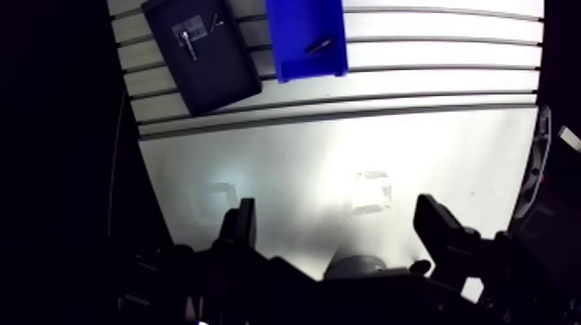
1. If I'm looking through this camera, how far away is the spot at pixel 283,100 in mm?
547 millimetres
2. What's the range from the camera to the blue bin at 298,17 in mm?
478 millimetres
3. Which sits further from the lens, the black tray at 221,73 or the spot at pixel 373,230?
the spot at pixel 373,230
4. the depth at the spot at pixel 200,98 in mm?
538 millimetres
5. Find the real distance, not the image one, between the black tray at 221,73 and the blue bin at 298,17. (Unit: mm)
152 millimetres
